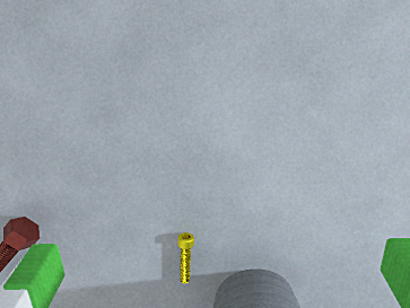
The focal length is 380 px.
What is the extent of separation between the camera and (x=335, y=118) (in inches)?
7.23

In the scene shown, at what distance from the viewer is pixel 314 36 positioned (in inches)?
6.66

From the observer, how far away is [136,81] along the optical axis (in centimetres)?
18.0

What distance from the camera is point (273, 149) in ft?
0.63

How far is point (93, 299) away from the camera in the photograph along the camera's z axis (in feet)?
0.77

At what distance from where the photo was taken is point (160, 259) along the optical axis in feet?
0.72

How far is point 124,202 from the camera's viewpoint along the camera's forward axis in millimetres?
206
